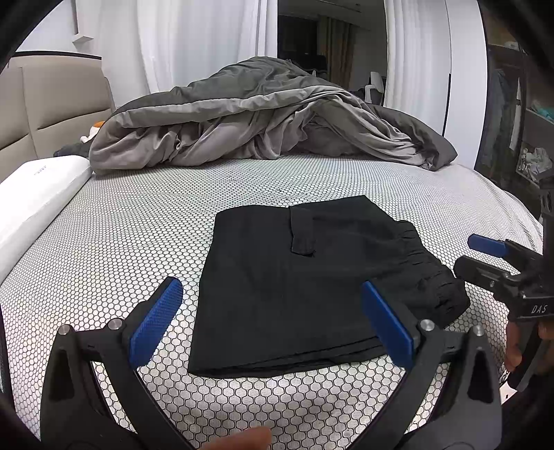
Question: Could you estimate how far the bed located at column 139, row 215 is from the camera? No need to be exact.
Answer: 40 centimetres

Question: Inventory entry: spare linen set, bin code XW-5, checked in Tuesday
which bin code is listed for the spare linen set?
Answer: The spare linen set is listed under bin code XW-5.

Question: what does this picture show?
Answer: It shows a bedroom where black grippers with blue pads are positioned around a dark piece of clothing lying on a bed.

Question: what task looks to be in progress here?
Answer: It looks like a black garment is being folded on the bed with hand-held grippers.

Question: In terms of distance to the camera, which is greater: the spot at pixel column 400, row 322 or the spot at pixel column 134, row 215?
Answer: the spot at pixel column 134, row 215

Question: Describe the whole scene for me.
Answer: A black garment is spread out on a bed with a white, dark-speckled cover, and a bunched-up grey blanket lies behind it. Black gripper jaws with blue pads reach in from the bottom, and another black device with a blue tip is held at the right edge. White curtains and a glass-fronted cabinet are in the background.

Question: 29 centimetres: is the rumpled grey duvet located at column 263, row 118 farther than that from the camera? (Y/N)
Answer: Y

